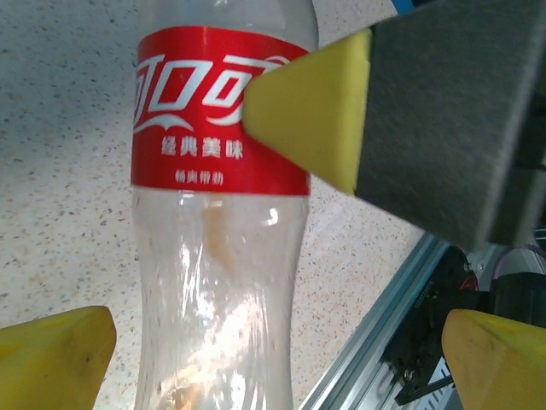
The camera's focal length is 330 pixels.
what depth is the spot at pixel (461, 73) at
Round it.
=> 6 cm.
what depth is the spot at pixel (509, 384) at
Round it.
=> 7 cm.
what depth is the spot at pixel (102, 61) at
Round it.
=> 25 cm.
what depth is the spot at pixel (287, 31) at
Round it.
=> 10 cm.
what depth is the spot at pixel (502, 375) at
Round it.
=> 7 cm.
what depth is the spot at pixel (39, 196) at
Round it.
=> 22 cm.
